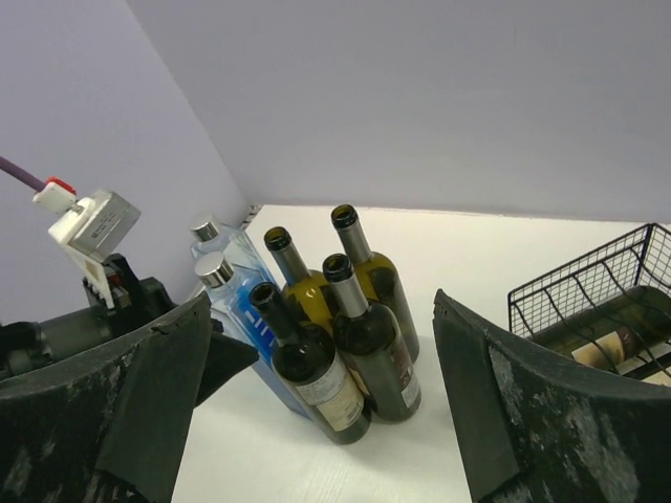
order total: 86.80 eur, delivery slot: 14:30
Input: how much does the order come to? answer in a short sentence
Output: the order comes to 86.80 eur.
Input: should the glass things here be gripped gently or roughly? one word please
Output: gently
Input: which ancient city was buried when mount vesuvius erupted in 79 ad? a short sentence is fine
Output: pompeii was buried by that eruption.
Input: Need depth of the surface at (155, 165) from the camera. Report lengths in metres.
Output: 0.836 metres
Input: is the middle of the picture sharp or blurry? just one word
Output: sharp
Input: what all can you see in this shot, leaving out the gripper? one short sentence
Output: there are dark green wine bottles, clear bottles with silver caps, a black wire rack with a bottle lying in it, and a black and white device on the left.
